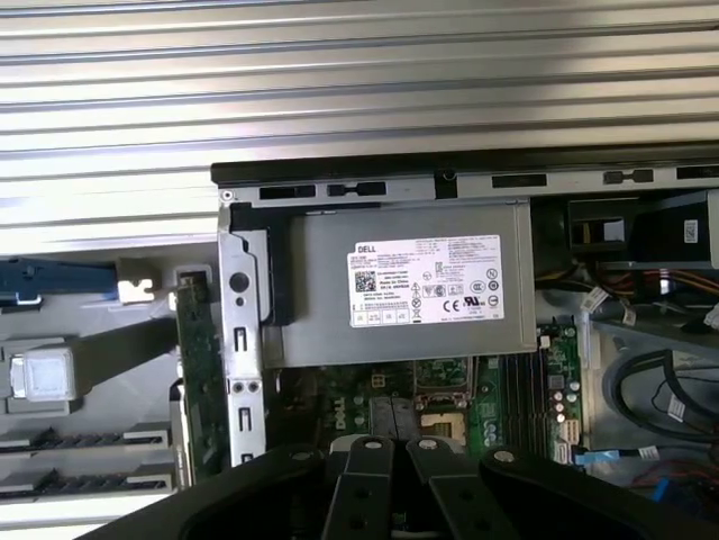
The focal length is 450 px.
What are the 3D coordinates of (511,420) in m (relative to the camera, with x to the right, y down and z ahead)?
(0.125, 0.120, 0.365)

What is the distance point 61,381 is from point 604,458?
0.39 metres

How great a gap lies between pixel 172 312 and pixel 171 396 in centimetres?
9.0

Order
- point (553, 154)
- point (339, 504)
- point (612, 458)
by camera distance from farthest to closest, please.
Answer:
point (612, 458), point (553, 154), point (339, 504)

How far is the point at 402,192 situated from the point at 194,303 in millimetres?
184

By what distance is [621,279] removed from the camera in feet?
1.14

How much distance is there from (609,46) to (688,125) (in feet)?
0.31

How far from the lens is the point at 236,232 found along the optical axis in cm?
20.9

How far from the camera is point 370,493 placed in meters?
0.09

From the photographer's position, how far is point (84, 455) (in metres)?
0.37

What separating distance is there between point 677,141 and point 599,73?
89 millimetres

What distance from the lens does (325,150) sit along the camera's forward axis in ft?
1.23

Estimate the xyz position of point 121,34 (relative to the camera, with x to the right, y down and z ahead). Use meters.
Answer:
(-0.203, -0.205, 0.374)

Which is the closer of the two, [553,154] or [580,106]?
[553,154]

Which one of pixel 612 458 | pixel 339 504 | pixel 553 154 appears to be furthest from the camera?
pixel 612 458

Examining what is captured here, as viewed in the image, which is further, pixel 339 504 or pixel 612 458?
pixel 612 458

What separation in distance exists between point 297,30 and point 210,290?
229mm

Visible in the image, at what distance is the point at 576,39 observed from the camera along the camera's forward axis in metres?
0.37

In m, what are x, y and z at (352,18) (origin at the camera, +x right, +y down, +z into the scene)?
(-0.007, -0.216, 0.372)

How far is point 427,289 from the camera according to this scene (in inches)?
8.83

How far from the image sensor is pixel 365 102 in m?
0.37

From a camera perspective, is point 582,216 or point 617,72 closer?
point 582,216

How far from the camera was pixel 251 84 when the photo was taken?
375 millimetres
